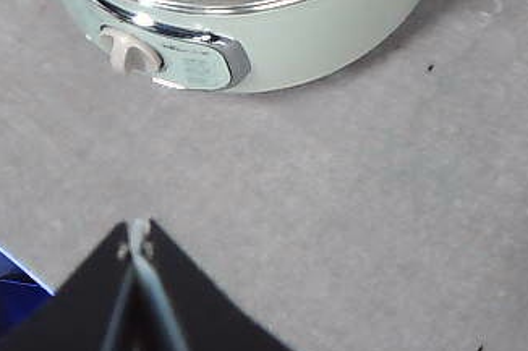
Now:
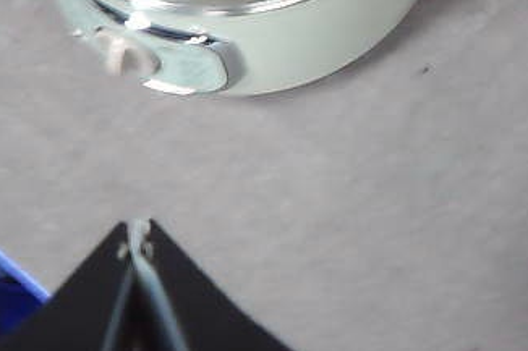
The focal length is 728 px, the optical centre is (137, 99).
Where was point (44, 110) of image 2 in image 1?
[48, 109]
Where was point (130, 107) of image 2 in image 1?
[134, 105]
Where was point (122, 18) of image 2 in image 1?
[125, 16]
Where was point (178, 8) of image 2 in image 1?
[182, 7]
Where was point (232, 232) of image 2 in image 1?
[237, 230]
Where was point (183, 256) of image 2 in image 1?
on the gripper
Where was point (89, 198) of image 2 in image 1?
[94, 196]
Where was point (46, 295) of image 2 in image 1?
[49, 294]
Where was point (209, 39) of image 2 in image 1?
[213, 38]
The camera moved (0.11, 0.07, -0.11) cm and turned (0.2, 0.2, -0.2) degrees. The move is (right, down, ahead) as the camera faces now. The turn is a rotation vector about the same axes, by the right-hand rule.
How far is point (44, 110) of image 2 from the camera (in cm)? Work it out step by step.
Same point in image 1: (48, 109)
Lens distortion: small
Without the rotation = (48, 109) rotated by (-0.2, -0.2, 0.2) degrees = (45, 111)
Parallax in x = 45 - 44 = 1 px, too small to triangulate
Depth by eye: about 50.0 cm
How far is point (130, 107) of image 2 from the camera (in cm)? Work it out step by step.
Same point in image 1: (134, 105)
Lens distortion: small
Without the rotation = (134, 105) rotated by (-0.2, -0.2, 0.2) degrees = (131, 108)
Parallax in x = 131 - 130 = 1 px, too small to triangulate
Depth by eye: about 49.0 cm
